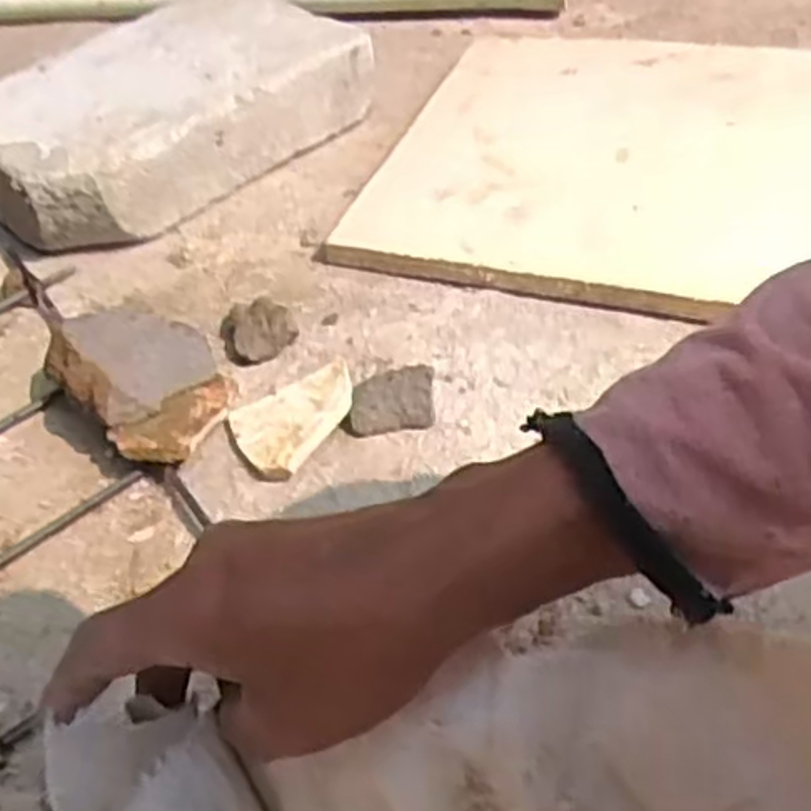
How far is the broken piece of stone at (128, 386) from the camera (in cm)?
59.3
